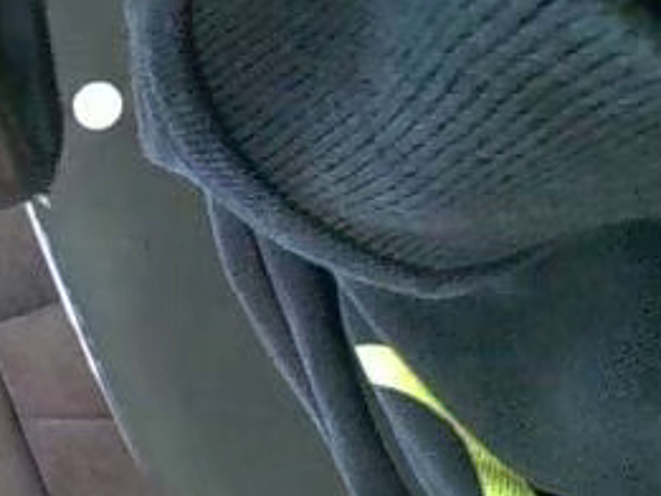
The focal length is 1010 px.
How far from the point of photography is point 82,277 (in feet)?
1.339

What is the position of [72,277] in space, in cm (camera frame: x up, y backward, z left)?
(-1.2, -41.0, 10.8)

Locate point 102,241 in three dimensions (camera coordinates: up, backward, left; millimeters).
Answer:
(3, -400, 93)

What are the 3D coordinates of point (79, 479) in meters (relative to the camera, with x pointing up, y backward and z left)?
(-0.217, -0.918, 0.235)

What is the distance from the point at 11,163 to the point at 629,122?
45 mm

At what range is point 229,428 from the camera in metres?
0.396

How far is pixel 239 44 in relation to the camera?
77 mm

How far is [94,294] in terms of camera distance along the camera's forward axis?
0.407 meters

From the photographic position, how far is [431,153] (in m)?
0.069

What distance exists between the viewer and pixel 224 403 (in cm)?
39.4

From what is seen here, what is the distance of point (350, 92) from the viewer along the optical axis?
7.0 cm

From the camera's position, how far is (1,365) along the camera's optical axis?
0.917 metres

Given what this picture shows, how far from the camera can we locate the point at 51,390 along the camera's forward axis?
92.4cm
